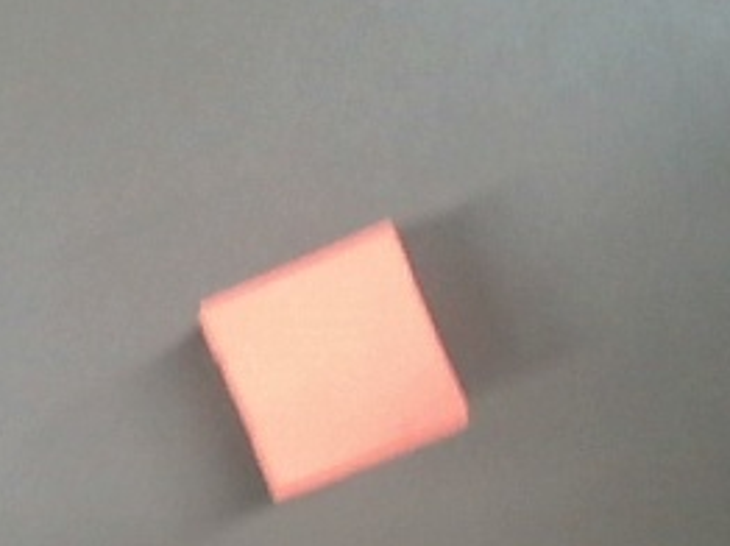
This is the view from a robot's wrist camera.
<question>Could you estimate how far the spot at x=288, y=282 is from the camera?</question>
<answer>30.2 centimeters, roughly.</answer>
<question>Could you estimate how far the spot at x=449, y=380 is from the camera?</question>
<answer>30.3 centimeters, roughly.</answer>
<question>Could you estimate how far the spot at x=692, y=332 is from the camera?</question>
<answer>36.8 centimeters, roughly.</answer>
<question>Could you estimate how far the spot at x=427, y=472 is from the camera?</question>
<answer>36.4 centimeters, roughly.</answer>
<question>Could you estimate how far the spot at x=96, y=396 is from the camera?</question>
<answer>35.9 centimeters, roughly.</answer>
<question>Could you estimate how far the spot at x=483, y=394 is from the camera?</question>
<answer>36.5 centimeters, roughly.</answer>
